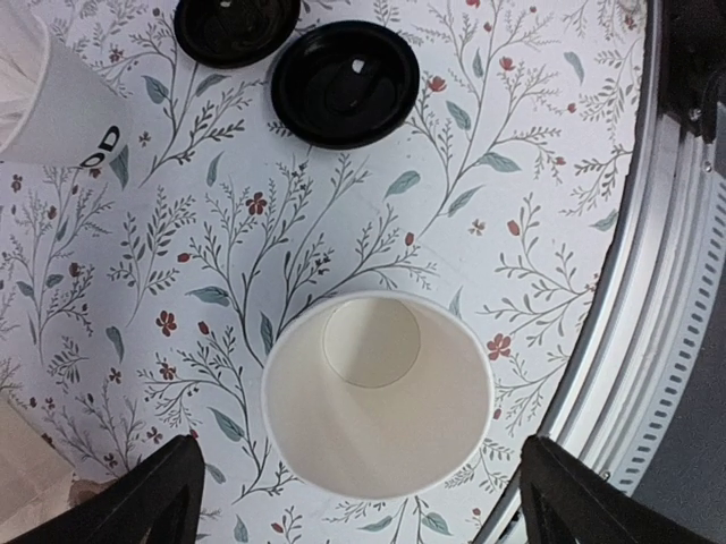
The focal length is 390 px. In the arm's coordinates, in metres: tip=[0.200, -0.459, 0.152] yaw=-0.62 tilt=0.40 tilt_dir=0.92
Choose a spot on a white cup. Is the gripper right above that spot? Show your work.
White cup: at (379, 382)
Where the gripper would land: (358, 337)
Gap right in the image: about 0.013 m
Gap up in the image: about -0.031 m
Image right, in the arm's axes = (cos(yaw), sin(yaw)) = (cos(-0.62), sin(-0.62)) = (0.814, -0.581)
Image up, in the arm's axes = (-sin(yaw), cos(yaw)) = (0.581, 0.814)
Move = gap right * image right + gap up * image up = 0.013 * (0.814, -0.581) + (-0.031) * (0.581, 0.814) = (-0.007, -0.033) m
Target = tip + move = (0.200, -0.459) + (-0.007, -0.033) = (0.193, -0.492) m
Length of the move = sqrt((-0.007)^2 + (-0.033)^2) = 0.034 m
Lined up (within 0.02 m)? 0.034 >= 0.02, so no
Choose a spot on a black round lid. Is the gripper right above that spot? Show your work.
Black round lid: at (346, 79)
Where the gripper would land: (358, 337)
Gap right in the image: about -0.007 m
Gap up in the image: about 0.166 m
Image right, in the arm's axes = (cos(yaw), sin(yaw)) = (cos(-0.62), sin(-0.62)) = (0.814, -0.581)
Image up, in the arm's axes = (-sin(yaw), cos(yaw)) = (0.581, 0.814)
Move = gap right * image right + gap up * image up = -0.007 * (0.814, -0.581) + 0.166 * (0.581, 0.814) = (0.091, 0.139) m
Target = tip + move = (0.200, -0.459) + (0.091, 0.139) = (0.291, -0.320) m
Length of the move = sqrt(0.091^2 + 0.139^2) = 0.166 m
Lined up (within 0.02 m)? 0.166 >= 0.02, so no
